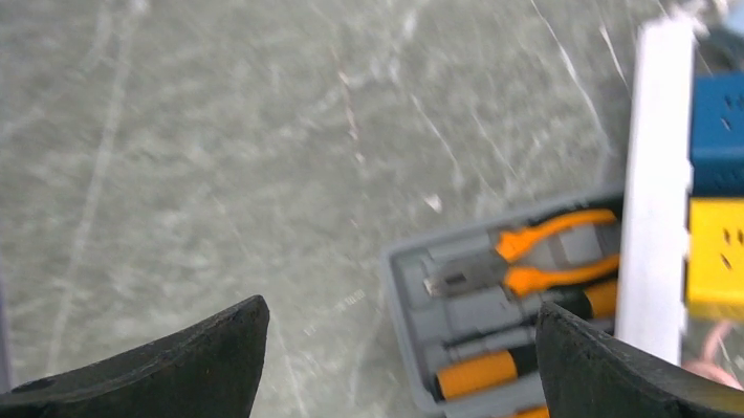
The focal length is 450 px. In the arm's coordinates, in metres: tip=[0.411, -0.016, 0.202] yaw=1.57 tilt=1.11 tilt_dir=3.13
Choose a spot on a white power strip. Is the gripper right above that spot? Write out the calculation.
White power strip: pixel (651, 319)
Where the gripper would land: (406, 331)
Gap right in the picture ≈ 0.127 m
Gap up in the picture ≈ 0.004 m
Picture right, in the arm's axes = (cos(yaw), sin(yaw)) = (cos(1.57), sin(1.57)) = (0.001, 1.000)
Picture up, in the arm's axes = (-sin(yaw), cos(yaw)) = (-1.000, 0.001)
Move = gap right × picture right + gap up × picture up = 0.127 × (0.001, 1.000) + 0.004 × (-1.000, 0.001) = (-0.004, 0.127) m
Goal = tip + move = (0.411, -0.016) + (-0.004, 0.127) = (0.407, 0.111) m
Distance to move = √((-0.004)² + 0.127²) = 0.127 m
Lined up (within 0.02 m)? 0.127 ≥ 0.02, so no
